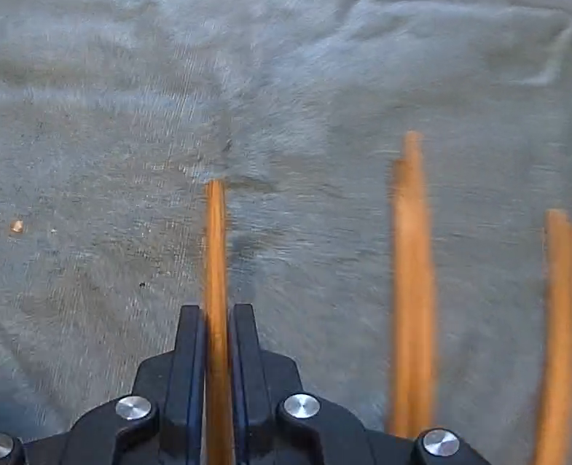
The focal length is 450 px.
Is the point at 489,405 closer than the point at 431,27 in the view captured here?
Yes

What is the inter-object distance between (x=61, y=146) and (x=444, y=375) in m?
0.188

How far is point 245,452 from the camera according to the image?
0.072m

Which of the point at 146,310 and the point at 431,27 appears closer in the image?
the point at 146,310

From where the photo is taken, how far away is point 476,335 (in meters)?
0.161

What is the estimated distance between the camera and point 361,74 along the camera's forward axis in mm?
204

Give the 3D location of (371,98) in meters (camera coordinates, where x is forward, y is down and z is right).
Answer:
(0.199, -0.061, 0.041)

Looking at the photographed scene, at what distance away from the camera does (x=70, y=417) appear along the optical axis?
0.140 meters

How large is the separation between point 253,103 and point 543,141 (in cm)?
14.6

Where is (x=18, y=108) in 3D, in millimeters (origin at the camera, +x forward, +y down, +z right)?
(190, -62, -133)

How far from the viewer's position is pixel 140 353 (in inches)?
5.98

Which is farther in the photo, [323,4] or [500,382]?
[323,4]

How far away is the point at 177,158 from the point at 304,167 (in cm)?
5.4

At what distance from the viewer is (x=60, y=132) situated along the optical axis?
185 mm

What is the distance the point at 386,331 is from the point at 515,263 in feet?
0.214

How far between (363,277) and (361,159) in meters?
0.051

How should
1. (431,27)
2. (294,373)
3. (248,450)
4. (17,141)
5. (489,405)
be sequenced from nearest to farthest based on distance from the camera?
(248,450) → (294,373) → (489,405) → (17,141) → (431,27)

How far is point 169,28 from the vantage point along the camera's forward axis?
0.212 metres

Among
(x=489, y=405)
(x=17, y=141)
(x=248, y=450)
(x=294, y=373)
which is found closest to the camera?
(x=248, y=450)

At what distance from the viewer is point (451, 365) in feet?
0.512

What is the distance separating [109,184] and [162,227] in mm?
32

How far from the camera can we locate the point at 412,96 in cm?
20.1

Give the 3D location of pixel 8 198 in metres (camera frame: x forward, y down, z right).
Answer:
(0.171, -0.014, -0.123)
